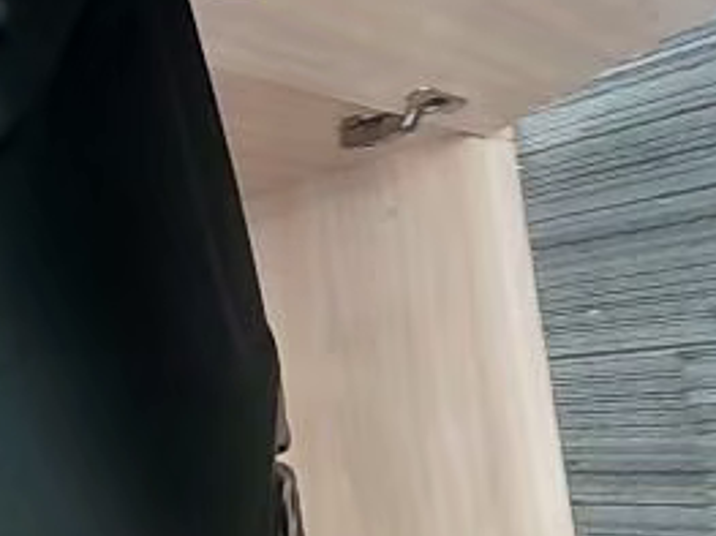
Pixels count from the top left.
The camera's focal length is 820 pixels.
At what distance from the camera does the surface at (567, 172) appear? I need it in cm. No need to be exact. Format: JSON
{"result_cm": 70}

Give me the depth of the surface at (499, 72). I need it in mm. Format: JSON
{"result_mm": 583}

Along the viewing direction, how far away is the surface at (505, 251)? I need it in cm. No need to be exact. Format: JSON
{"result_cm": 70}

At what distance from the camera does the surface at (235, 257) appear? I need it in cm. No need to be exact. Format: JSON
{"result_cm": 7}

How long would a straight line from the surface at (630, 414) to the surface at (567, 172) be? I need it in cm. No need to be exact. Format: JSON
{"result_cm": 20}

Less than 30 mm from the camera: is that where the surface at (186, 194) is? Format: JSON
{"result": false}

